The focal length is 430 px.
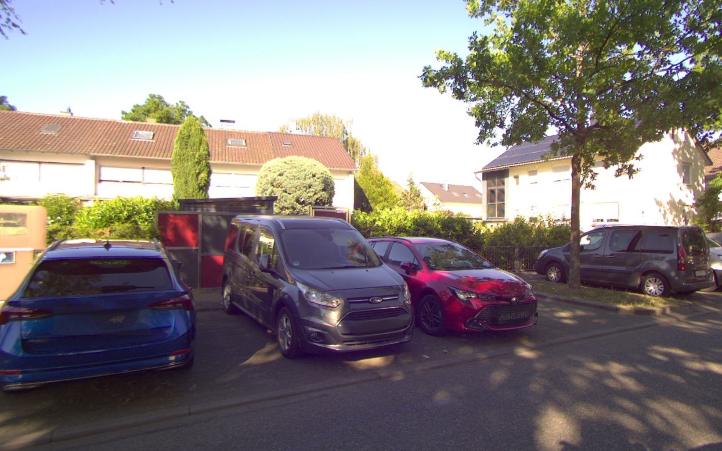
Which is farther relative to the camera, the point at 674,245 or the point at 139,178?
the point at 139,178

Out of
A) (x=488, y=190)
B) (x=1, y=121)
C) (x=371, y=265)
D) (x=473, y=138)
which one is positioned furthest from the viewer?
(x=488, y=190)

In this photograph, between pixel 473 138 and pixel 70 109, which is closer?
pixel 473 138

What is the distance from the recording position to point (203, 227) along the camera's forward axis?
1037cm

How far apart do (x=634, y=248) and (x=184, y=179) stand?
16073mm

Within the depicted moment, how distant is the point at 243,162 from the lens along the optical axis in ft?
87.6

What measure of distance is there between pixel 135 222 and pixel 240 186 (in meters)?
17.1

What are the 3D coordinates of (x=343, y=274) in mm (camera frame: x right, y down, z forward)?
(-229, 598, 5516)

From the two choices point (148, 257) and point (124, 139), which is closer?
point (148, 257)

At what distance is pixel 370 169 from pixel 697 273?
25.8 m

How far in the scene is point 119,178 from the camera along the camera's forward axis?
81.0 ft

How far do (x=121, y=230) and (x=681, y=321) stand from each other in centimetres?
1152

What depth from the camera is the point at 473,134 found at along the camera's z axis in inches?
510

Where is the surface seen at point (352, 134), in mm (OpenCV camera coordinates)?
(-732, -7795, 38507)

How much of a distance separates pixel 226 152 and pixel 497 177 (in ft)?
68.1

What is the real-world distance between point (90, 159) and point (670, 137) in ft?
116

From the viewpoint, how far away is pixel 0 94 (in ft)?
133

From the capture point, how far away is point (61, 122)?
25.8 meters

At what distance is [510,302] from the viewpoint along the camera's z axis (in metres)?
6.32

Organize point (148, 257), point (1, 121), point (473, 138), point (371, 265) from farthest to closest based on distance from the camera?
1. point (1, 121)
2. point (473, 138)
3. point (371, 265)
4. point (148, 257)

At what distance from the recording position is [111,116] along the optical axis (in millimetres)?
28110

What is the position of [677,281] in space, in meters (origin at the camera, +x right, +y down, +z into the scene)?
(7.46, 1.27, 10.13)

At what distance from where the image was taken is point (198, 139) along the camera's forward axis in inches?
723
